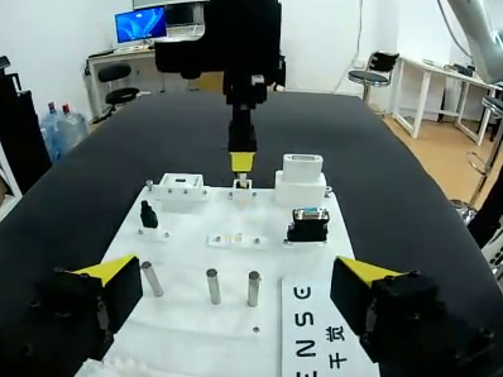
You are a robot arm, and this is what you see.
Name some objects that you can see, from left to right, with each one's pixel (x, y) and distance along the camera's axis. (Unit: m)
- black stool: [109, 75], 1.994 m
- computer monitor: [143, 24], 2.625 m
- metal peg: [211, 273], 0.177 m
- metal peg: [254, 278], 0.172 m
- white plastic block: [292, 195], 0.306 m
- black stool: [378, 72], 1.954 m

